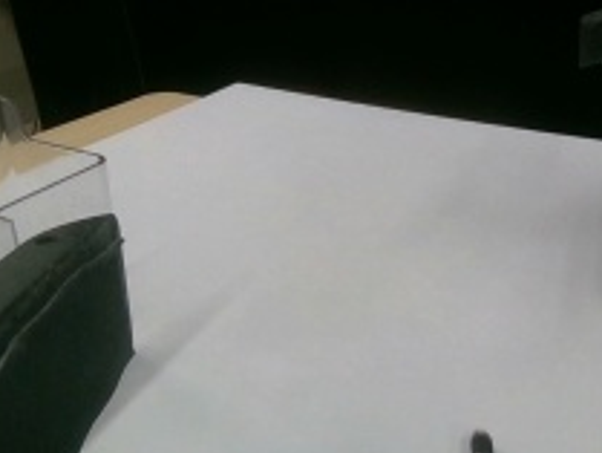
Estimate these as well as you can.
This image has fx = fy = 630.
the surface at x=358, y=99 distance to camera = 1327 mm
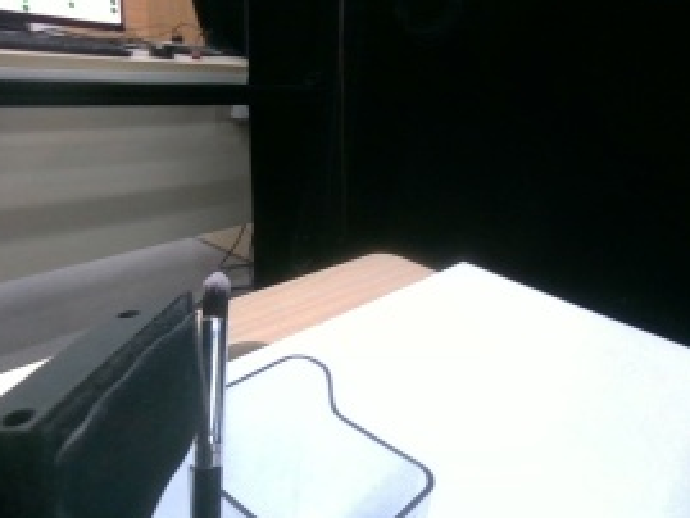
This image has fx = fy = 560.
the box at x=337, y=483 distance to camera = 186 mm
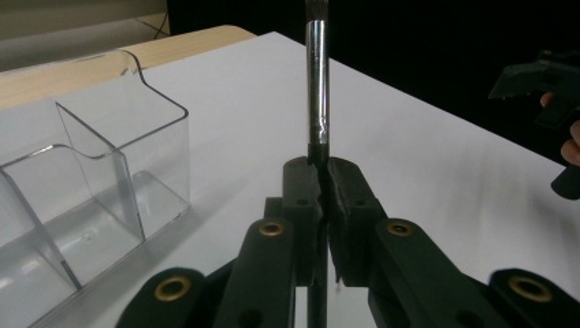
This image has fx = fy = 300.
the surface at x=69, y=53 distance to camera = 1474 mm
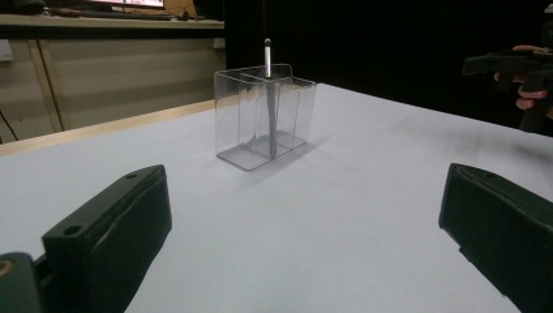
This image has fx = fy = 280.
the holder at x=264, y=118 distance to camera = 308 mm
